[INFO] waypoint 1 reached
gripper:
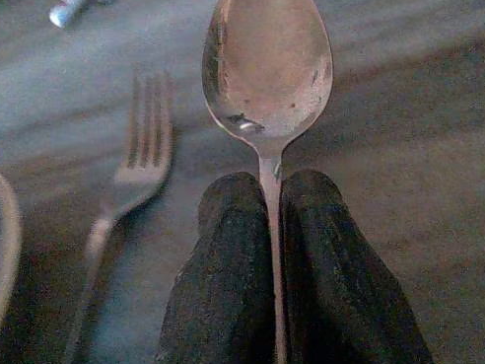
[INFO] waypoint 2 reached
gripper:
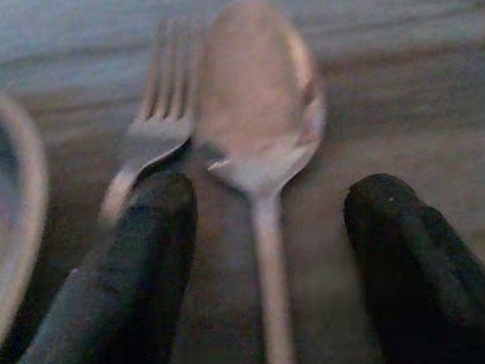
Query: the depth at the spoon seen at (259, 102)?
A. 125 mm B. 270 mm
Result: A.
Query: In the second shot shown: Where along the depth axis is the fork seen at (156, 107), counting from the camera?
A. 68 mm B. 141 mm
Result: B.
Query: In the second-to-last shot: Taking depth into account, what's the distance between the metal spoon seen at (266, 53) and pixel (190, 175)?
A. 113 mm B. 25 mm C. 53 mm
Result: C.
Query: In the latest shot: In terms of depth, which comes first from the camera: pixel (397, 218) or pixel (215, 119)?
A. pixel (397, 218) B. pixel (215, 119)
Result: A.
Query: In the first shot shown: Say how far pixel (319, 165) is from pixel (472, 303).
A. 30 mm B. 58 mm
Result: B.
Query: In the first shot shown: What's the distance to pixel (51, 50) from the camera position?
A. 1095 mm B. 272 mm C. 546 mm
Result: B.
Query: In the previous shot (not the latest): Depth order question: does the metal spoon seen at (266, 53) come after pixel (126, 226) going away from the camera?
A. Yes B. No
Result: B.
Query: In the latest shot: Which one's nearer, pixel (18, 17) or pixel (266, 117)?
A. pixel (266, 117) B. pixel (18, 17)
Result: A.
